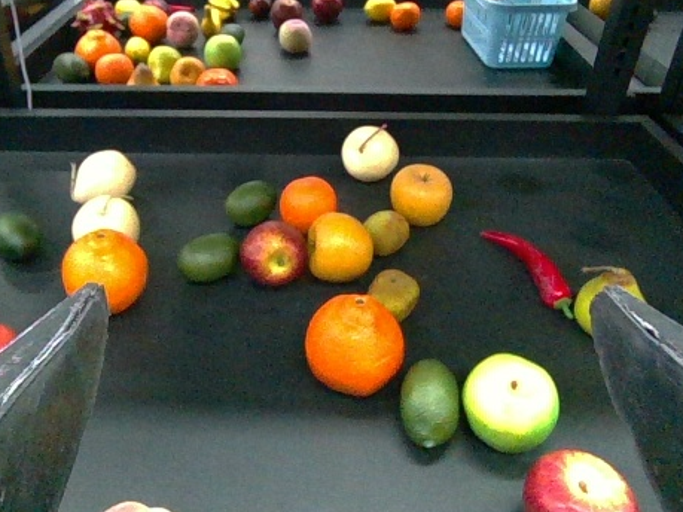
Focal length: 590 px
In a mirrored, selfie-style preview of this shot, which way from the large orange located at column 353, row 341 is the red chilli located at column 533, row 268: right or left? left
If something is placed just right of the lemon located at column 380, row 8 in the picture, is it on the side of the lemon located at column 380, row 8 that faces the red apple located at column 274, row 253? no
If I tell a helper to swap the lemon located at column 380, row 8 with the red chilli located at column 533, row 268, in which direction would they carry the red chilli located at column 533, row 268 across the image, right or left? left
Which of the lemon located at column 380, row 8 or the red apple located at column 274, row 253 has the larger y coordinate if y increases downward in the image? the red apple
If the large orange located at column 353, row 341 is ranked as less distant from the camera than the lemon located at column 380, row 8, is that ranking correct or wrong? correct
